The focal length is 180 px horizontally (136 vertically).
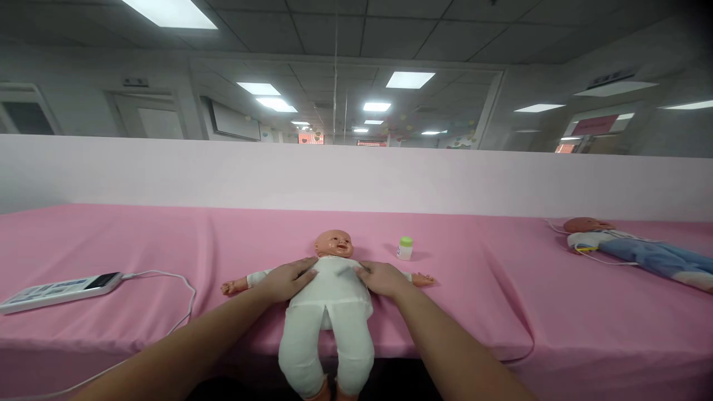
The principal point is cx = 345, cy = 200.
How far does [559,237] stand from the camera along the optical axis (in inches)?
33.53

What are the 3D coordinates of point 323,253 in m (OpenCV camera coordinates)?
(-0.060, 0.196, 0.495)

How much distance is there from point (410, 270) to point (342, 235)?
234mm

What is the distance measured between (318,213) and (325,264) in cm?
66.3

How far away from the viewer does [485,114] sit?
2328mm

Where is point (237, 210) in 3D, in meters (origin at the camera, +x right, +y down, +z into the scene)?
(-0.598, 0.080, 0.989)

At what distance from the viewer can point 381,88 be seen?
2630 mm

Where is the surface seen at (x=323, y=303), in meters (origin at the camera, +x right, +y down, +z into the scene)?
(-0.042, 0.265, 0.343)

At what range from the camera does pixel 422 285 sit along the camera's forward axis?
45.2 cm

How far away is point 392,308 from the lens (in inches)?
15.37

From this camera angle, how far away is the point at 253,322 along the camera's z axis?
32.3 centimetres

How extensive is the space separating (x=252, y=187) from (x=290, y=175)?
235mm

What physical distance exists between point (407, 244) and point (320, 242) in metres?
0.27

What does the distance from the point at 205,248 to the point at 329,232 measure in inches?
17.65

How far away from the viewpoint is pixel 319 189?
108.8cm

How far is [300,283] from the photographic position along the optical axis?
0.39 meters

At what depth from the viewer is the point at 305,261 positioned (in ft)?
1.53
